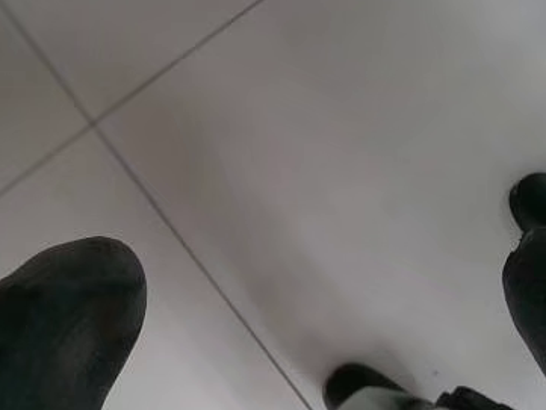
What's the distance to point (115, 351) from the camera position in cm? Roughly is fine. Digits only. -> 9
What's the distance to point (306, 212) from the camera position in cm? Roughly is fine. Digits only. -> 66
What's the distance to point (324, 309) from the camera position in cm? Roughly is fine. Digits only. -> 64
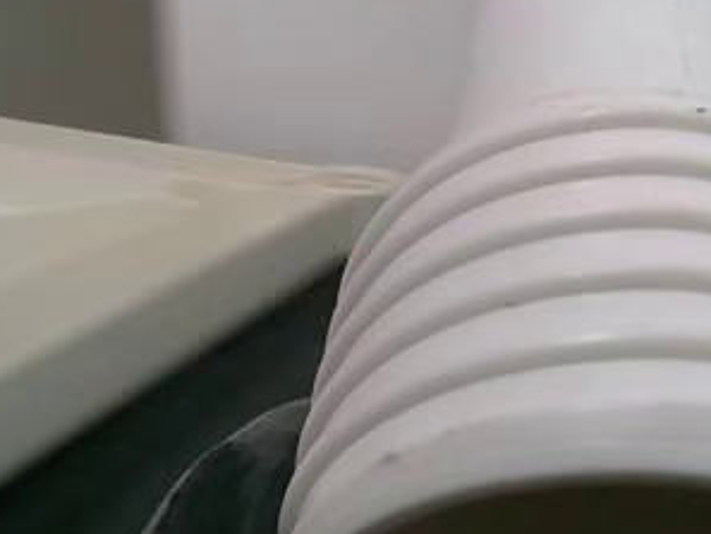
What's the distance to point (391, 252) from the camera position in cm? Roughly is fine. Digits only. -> 7
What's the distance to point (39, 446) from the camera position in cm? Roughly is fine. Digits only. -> 31
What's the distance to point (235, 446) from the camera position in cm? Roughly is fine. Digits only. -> 8
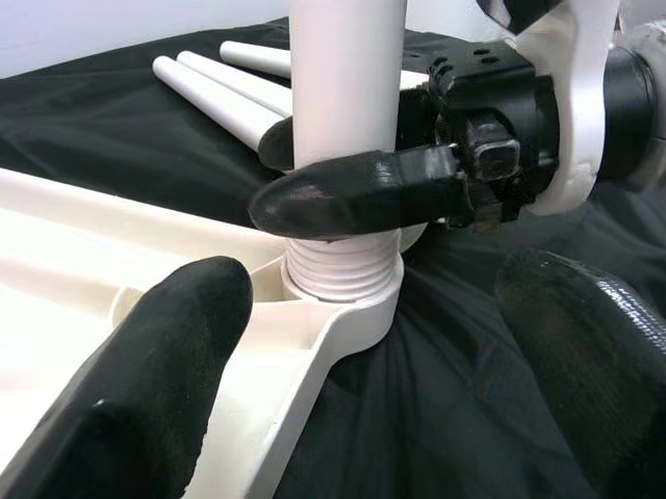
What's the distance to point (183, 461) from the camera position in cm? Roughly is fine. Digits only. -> 7
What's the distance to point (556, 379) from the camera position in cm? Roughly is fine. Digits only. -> 8
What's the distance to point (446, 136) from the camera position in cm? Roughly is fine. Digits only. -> 14
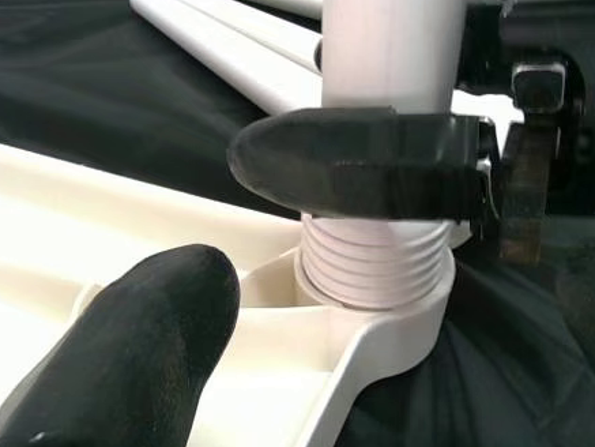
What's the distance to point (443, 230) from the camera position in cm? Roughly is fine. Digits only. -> 16
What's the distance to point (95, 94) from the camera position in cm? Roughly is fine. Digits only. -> 37
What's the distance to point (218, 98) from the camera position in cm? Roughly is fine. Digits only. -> 36
